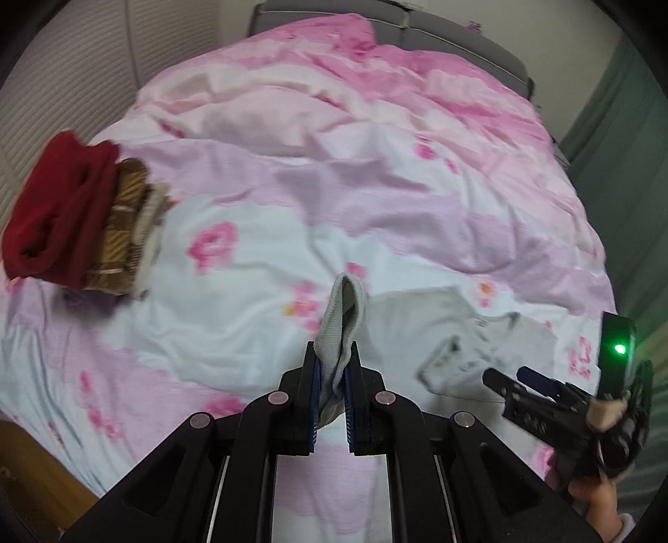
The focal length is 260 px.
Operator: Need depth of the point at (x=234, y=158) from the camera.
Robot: 37.4 cm
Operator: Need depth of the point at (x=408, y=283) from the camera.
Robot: 33.3 cm
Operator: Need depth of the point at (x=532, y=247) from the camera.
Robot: 33.3 cm
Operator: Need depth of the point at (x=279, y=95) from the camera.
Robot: 36.9 cm
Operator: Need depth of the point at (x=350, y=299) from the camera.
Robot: 10.9 cm
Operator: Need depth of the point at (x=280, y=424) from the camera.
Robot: 6.6 cm
